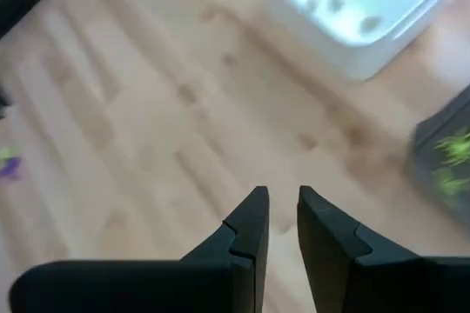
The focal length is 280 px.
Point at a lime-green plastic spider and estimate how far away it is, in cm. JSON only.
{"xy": [457, 144], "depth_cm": 25.0}
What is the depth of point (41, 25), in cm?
46.7
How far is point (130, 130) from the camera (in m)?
0.36
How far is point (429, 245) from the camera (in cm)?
24.3
